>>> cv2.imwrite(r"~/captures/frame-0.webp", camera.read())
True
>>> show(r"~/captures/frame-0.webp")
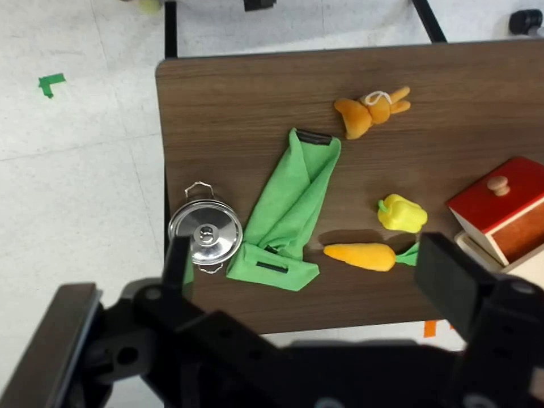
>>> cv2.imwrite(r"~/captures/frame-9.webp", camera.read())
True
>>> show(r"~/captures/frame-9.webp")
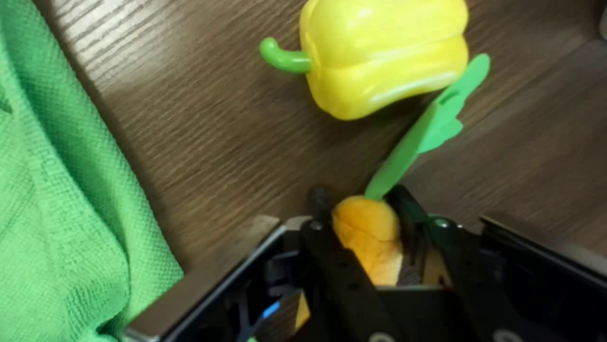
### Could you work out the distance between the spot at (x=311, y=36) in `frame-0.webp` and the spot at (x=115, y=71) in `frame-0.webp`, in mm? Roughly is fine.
576

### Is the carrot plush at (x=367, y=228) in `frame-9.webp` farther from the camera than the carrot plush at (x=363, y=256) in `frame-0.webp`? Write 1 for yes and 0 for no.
0

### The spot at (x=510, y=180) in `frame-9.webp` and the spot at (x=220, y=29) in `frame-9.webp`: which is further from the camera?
spot at (x=510, y=180) in `frame-9.webp`

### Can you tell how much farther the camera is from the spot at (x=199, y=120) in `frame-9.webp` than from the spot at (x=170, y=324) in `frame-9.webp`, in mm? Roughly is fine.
85

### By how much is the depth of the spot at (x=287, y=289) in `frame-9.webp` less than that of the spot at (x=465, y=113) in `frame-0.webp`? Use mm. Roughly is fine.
465

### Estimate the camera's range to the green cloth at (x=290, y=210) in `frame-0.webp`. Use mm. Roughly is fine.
601

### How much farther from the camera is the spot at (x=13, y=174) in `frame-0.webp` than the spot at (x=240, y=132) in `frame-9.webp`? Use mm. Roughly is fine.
1098

